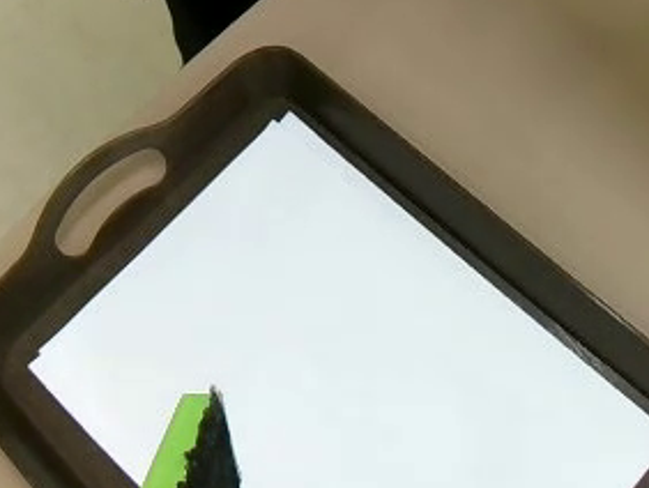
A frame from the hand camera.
- At what distance from the camera does the spot at pixel <42, 104> appear? No need to be exact.
- Maybe 1.50 m.
- How far off is the spot at pixel <583, 364> from whoever took this picture? No need to be exact.
- 0.45 m.
- Now find how far the spot at pixel <643, 217> is from the spot at pixel <42, 104>. No need to be exact.
- 1.28 m or so.
- Let me know the depth of the spot at pixel <643, 217>. No need to be exact.
- It's 0.48 m away.
- From the camera, how far is the spot at pixel <88, 28>? No need to be exact.
- Close to 1.55 m.
- Please report the distance between the lens and the spot at pixel <355, 65>. No need to be exact.
- Looks like 0.52 m.
- Find the distance between the spot at pixel <479, 293> and the camera. No need to be exact.
- 0.46 m or so.
